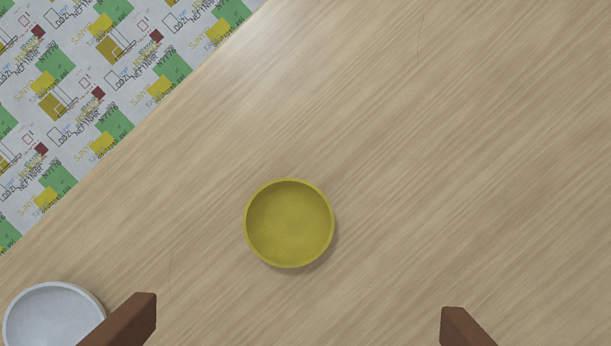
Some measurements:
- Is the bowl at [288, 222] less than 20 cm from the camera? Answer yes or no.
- no
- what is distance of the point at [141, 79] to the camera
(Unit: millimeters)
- about 1128 mm
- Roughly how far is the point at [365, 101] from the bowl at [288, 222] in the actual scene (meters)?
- about 0.130 m
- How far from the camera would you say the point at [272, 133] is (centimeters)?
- about 37.1 cm
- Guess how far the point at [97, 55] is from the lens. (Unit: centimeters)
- about 112.0 cm
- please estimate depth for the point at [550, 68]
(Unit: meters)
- about 0.371 m
